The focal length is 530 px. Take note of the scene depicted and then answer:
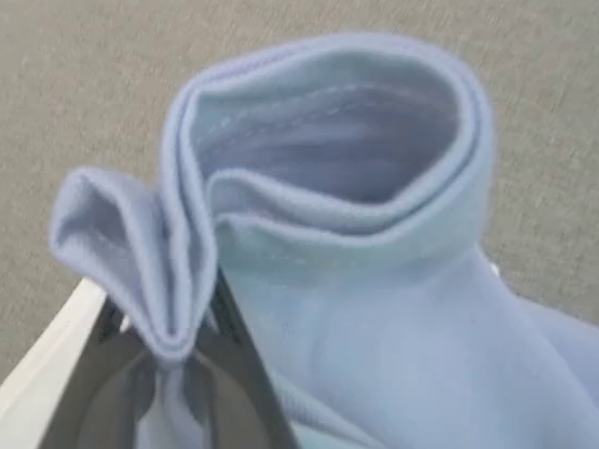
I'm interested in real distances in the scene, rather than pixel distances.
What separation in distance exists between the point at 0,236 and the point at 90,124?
7.0cm

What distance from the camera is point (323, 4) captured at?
250 mm

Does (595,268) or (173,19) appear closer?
(595,268)

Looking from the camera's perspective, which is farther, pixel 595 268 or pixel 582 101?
pixel 582 101

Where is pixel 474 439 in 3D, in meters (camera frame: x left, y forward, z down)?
(-0.044, 0.155, 0.056)

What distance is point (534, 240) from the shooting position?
200 millimetres

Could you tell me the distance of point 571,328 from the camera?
0.176m

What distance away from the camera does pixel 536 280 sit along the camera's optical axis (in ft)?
0.638

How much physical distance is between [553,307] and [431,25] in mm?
120

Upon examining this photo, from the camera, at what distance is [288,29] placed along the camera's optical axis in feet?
0.809

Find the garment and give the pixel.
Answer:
(324, 150)

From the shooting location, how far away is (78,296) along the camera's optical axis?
210 mm

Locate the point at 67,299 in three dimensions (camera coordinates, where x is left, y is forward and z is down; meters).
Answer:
(0.097, 0.213, 0.033)

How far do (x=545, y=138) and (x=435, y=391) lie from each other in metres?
0.106

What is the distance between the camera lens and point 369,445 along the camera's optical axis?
0.476ft

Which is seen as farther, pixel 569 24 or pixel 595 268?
pixel 569 24

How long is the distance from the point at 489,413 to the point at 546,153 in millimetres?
98

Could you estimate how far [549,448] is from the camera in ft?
0.515
